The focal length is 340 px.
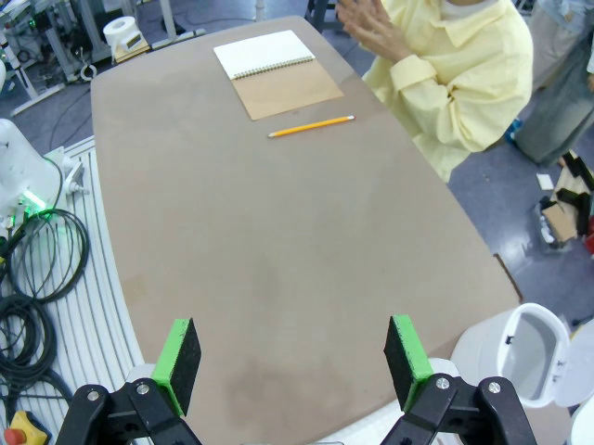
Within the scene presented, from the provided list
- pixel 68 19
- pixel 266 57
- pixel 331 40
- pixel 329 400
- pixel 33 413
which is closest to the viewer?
pixel 329 400

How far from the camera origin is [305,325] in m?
0.472

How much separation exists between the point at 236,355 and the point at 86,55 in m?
2.449

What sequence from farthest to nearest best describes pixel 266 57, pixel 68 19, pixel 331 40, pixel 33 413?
1. pixel 331 40
2. pixel 68 19
3. pixel 266 57
4. pixel 33 413

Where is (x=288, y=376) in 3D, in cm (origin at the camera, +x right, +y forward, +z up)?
(-1.2, 44.0, -20.2)

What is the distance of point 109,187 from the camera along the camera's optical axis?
55.1cm

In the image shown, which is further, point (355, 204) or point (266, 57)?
point (266, 57)

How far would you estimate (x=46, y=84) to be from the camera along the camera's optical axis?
1876mm

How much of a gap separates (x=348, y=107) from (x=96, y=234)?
60.8cm

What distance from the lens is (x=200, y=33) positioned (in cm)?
216.3

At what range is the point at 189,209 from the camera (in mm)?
540

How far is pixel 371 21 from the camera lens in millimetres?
546

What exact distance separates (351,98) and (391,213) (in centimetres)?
28.0

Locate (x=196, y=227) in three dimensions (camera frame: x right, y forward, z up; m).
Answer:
(-0.162, 0.528, 0.007)

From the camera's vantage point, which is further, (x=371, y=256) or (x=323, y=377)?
(x=371, y=256)

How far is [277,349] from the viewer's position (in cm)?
45.5

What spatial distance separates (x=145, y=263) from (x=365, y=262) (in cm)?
34.7

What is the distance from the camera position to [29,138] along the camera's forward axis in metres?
1.691

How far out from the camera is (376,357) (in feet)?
1.498

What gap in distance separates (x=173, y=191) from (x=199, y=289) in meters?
0.184

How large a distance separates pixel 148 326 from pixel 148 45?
5.889 feet

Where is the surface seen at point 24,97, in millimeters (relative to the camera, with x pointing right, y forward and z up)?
(-2112, 1848, 1041)
